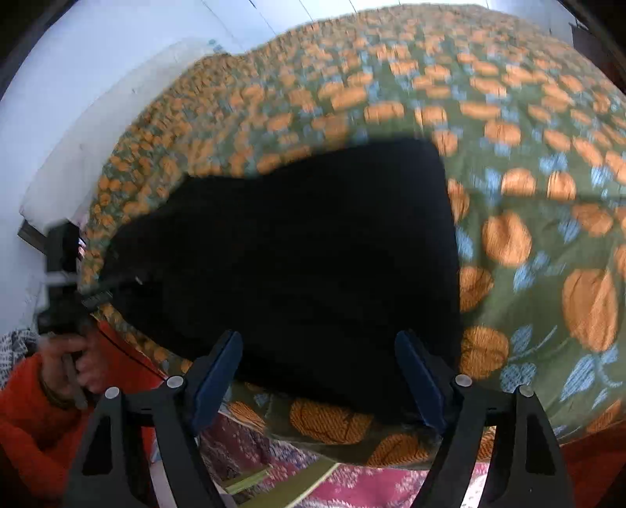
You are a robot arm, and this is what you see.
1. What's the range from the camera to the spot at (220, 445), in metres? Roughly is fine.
0.63 m
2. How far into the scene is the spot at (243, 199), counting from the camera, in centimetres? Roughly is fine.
23 cm
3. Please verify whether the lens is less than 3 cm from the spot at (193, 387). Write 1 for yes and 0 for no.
0
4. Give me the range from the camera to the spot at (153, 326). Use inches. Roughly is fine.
9 in
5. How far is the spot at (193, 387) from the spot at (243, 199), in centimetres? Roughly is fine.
20 cm
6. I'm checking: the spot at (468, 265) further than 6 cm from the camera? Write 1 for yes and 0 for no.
1
